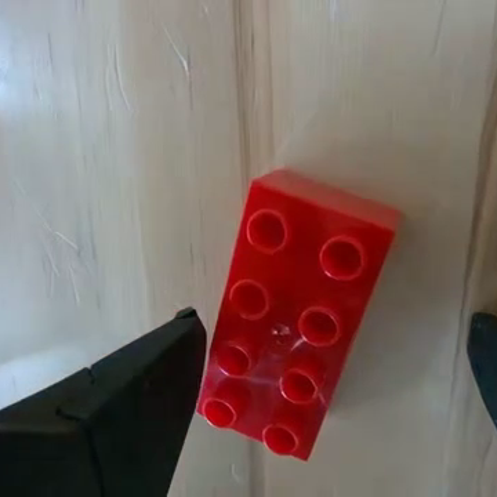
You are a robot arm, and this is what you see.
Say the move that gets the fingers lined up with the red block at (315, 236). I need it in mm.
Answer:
left: 7 millimeters, up: 27 millimeters
